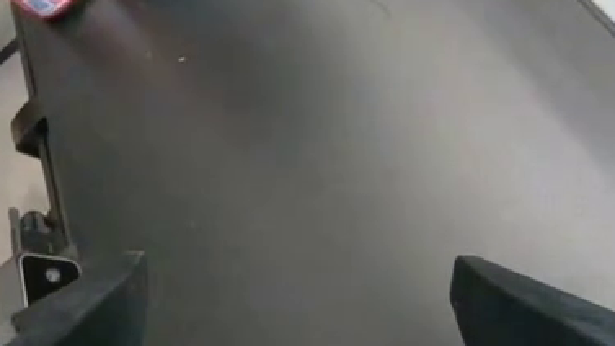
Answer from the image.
Question: How much distance separates the camera from the spot at pixel <292, 288>? (in centimetres) Answer in JSON.
Answer: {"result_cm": 27}

Question: The spot at pixel <517, 0> — depth? (in centimetres) Answer in JSON.
Answer: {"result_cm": 27}

Question: Could you figure out which of the spot at pixel <389, 35> and the spot at pixel <452, 206> is farther away? Answer in JSON.
Answer: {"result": "spot at pixel <389, 35>"}

Question: Could you check which is nearer to the camera, the spot at pixel <385, 35> or the spot at pixel <36, 38>? Answer in JSON.
Answer: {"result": "spot at pixel <385, 35>"}

Question: distance the spot at pixel <292, 288> and the spot at pixel <36, 38>
(in centimetres) Answer in JSON.
Answer: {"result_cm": 32}

Question: Could you tell me how far apart the spot at pixel <354, 268> and the spot at pixel <385, 35> really are? (in centimetres) Answer in JSON.
Answer: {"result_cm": 13}

Question: How far off is the spot at pixel <452, 206> from the spot at pixel <389, 35>? (in centimetres) Answer in JSON.
Answer: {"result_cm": 10}

Question: What depth does the camera see the spot at pixel <354, 268> at? (in centimetres) Answer in JSON.
Answer: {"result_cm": 26}

